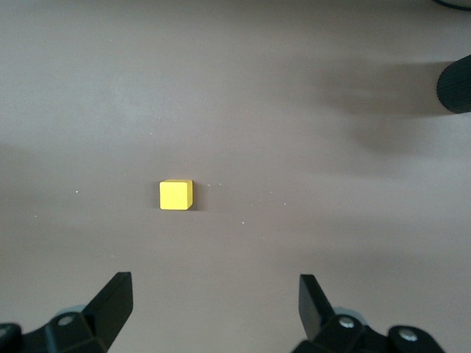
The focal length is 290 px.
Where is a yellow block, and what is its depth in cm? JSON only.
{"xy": [175, 191], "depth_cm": 50.8}
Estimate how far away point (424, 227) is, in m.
0.55
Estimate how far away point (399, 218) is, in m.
0.55
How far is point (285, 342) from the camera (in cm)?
57.9
